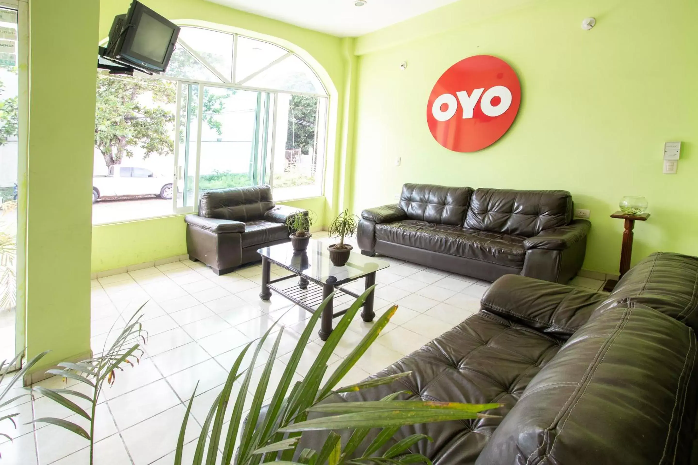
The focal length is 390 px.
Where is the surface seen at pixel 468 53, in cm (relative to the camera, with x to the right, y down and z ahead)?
(148, -222, 477)

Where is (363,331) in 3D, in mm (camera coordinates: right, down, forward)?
(114, 758, 2963)

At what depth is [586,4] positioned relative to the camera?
153 inches

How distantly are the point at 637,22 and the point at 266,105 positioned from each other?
4.29 m

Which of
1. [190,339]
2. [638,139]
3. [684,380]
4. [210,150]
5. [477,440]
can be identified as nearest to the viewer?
[684,380]

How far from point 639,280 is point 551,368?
0.96 metres

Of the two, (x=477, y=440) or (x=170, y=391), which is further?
(x=170, y=391)

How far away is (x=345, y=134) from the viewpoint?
615 cm

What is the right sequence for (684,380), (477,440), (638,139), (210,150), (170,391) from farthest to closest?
(210,150), (638,139), (170,391), (477,440), (684,380)

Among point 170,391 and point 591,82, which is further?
point 591,82

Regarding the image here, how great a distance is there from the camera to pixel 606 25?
380 centimetres

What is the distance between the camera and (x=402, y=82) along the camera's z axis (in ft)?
18.1

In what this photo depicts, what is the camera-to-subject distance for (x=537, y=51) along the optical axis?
13.9 feet

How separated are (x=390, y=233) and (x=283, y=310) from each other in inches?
72.0

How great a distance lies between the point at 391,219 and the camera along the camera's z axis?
4.89 meters

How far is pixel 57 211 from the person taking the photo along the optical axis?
2.12m

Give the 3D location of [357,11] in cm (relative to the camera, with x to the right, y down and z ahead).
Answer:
(11, -271, 474)

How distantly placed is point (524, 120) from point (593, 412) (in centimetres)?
431

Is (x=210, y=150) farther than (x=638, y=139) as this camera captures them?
Yes

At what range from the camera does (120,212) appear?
4.25m

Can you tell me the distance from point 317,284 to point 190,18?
3257 millimetres

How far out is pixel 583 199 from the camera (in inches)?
163

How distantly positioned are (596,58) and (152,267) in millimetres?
5177
